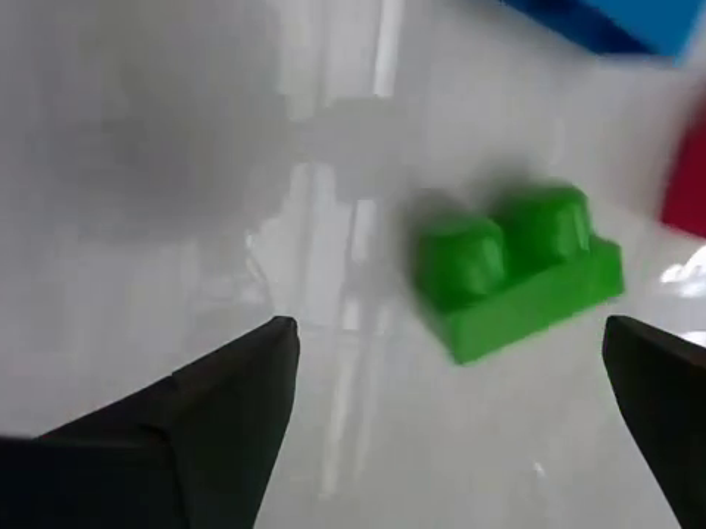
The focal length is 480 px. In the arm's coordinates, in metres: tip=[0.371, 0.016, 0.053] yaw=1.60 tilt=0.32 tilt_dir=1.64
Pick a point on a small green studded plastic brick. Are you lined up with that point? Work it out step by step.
Small green studded plastic brick: at (514, 287)
Where the gripper would land: (386, 270)
Gap right in the image ≈ 0.032 m
Gap up in the image ≈ 0.000 m
Image right, in the arm's axes = (cos(yaw), sin(yaw)) = (cos(1.60), sin(1.60)) = (-0.029, 1.000)
Image up, in the arm's axes = (-sin(yaw), cos(yaw)) = (-1.000, -0.029)
Move = gap right * image right + gap up * image up = 0.032 * (-0.029, 1.000) + 0.000 * (-1.000, -0.029) = (-0.001, 0.032) m
New position = tip + move = (0.371, 0.016) + (-0.001, 0.032) = (0.370, 0.048) m
Distance to move = sqrt((-0.001)^2 + 0.032^2) = 0.032 m
Lined up (within 0.02 m)? 0.032 >= 0.02, so no
